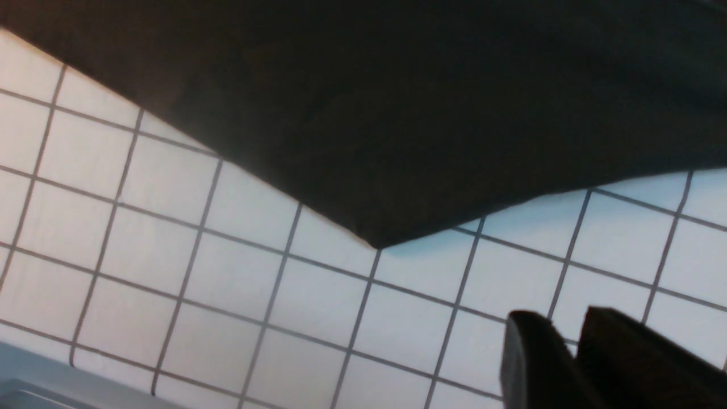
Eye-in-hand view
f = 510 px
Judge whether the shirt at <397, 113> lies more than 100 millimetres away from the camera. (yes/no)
yes
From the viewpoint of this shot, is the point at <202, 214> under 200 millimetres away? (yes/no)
no
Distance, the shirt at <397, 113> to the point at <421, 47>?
Looks like 36 millimetres.
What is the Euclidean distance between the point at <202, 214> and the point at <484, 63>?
Approximately 174 millimetres.
